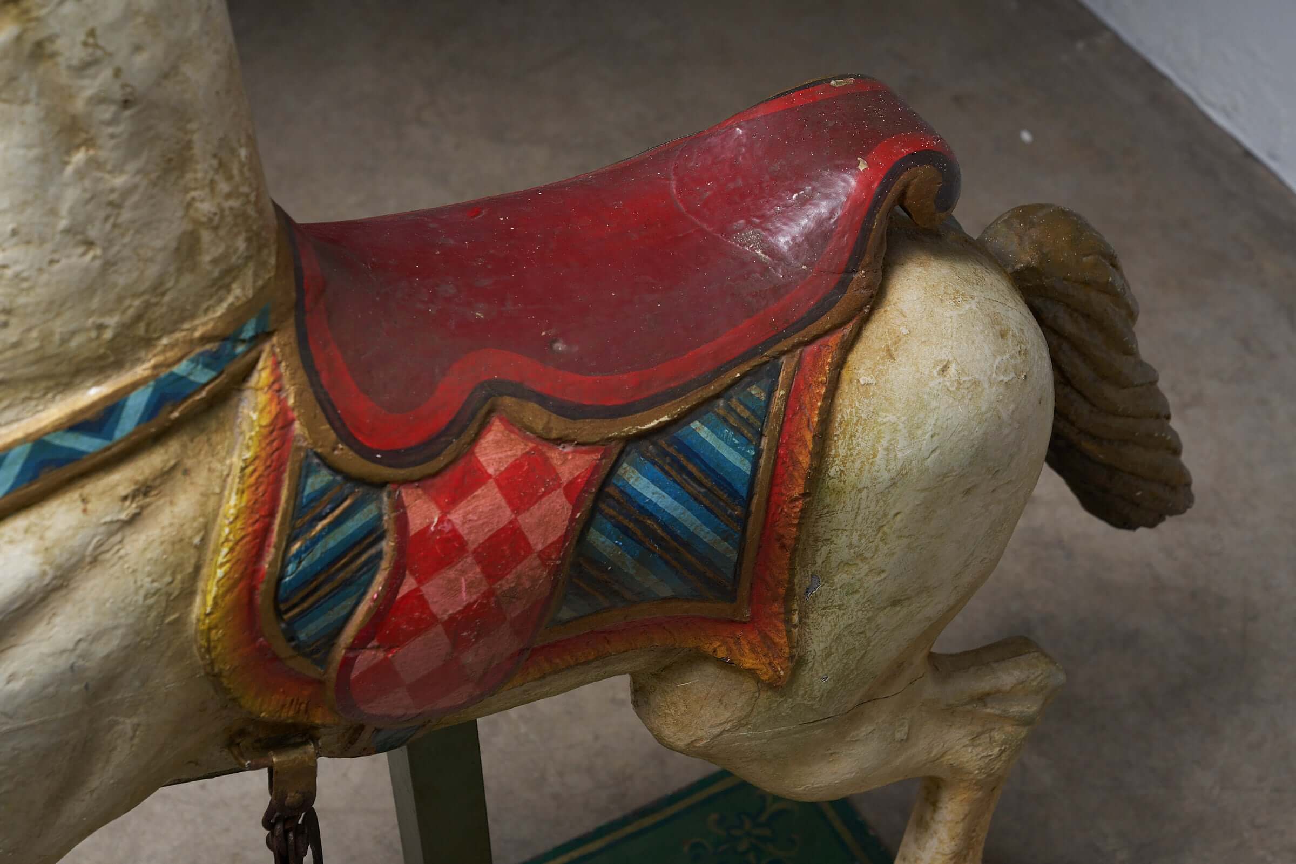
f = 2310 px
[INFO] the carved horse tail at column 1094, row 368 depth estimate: 4.7 feet.
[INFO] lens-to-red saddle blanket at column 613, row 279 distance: 4.2 feet.
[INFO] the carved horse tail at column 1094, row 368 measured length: 0.7 feet.
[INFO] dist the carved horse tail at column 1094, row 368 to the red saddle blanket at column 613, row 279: 1.1 feet.
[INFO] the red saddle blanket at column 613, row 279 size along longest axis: 1.2 feet.
